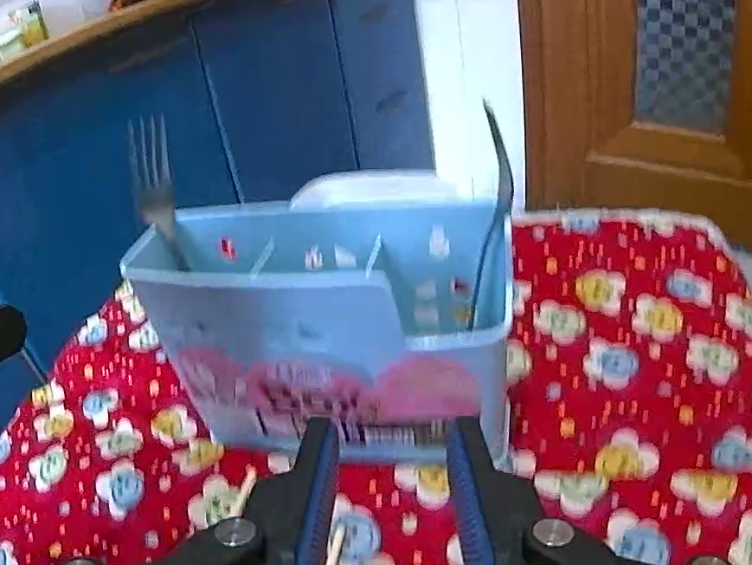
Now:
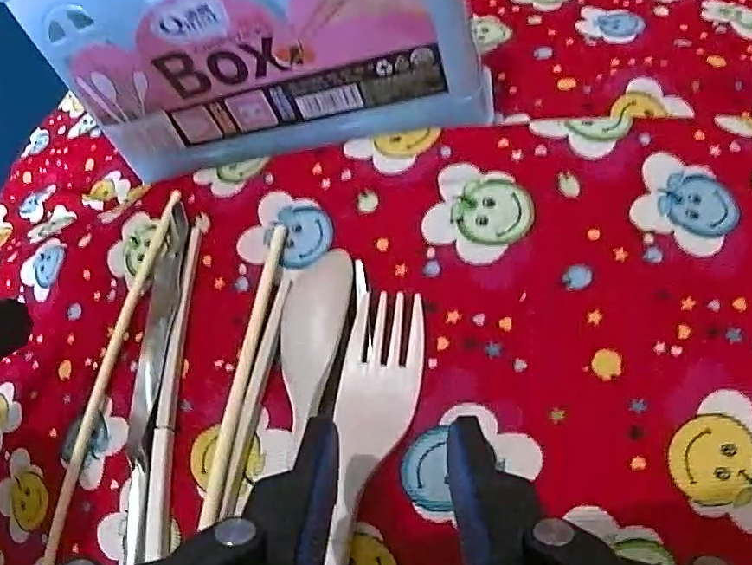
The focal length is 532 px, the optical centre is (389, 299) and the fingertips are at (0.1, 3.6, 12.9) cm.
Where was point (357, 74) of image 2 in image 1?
[415, 425]
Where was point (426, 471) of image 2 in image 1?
out of view
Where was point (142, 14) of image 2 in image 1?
[263, 358]
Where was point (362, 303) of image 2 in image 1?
out of view
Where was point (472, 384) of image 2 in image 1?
out of view
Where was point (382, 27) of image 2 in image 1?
[443, 403]
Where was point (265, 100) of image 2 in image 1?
[340, 426]
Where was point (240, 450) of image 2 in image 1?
out of view
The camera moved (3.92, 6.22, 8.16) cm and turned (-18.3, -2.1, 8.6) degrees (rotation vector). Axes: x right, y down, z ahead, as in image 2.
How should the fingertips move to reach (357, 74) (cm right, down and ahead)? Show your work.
Same point in image 1: (415, 425)
Lens distortion: too large to triangulate
Estimated depth ≈ 19.4 cm
Right of the camera ≈ -1.3 cm
Down from the camera ≈ -8.7 cm
Offset = (right, down, depth) - fingertips = (-1.3, -8.7, 19.4) - (0.1, 3.6, 12.9) = (-1.4, -12.3, 6.5) cm
If I closed now, would that point be between the fingertips? no
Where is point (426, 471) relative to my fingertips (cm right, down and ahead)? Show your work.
Same point in image 1: out of view, so can't triangulate
Estimated depth ≈ 14.4 cm
Right of the camera ≈ 1.0 cm
Down from the camera ≈ 4.9 cm
Offset = (right, down, depth) - fingertips = (1.0, 4.9, 14.4) - (0.1, 3.6, 12.9) = (0.9, 1.3, 1.5) cm
If I closed now, would that point be between the fingertips? maybe
